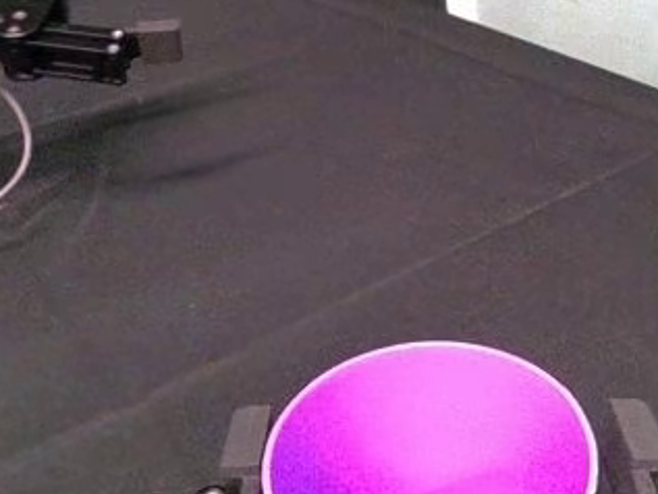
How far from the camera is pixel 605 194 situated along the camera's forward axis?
382mm

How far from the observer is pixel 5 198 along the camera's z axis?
44.3 cm

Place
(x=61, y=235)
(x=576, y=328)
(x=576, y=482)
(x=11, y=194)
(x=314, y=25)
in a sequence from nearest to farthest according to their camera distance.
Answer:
(x=576, y=482), (x=576, y=328), (x=61, y=235), (x=11, y=194), (x=314, y=25)

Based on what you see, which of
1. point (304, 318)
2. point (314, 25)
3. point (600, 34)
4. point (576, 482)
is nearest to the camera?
point (576, 482)

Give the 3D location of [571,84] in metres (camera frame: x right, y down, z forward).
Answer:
(0.149, -0.100, 0.488)

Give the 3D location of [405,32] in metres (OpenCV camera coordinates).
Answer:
(0.058, -0.162, 0.602)

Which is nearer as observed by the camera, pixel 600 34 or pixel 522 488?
pixel 522 488

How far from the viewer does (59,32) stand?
0.350 meters

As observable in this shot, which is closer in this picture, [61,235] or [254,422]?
[254,422]

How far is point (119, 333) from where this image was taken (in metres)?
0.338

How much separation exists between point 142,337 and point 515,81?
0.290 m

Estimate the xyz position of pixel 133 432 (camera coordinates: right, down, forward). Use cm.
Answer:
(-6.6, 6.3, 29.1)

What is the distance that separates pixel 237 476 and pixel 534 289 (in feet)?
0.671

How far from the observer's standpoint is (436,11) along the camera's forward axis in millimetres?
628

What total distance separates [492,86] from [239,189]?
0.181m

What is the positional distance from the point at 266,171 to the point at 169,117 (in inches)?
4.16

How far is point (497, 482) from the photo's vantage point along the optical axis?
171 mm

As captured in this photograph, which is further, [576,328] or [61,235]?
[61,235]

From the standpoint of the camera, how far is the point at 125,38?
35.3cm

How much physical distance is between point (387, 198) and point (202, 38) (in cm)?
29.9

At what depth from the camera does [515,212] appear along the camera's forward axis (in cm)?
38.0

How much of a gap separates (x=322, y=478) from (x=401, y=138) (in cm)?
31.3

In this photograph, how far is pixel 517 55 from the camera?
537mm
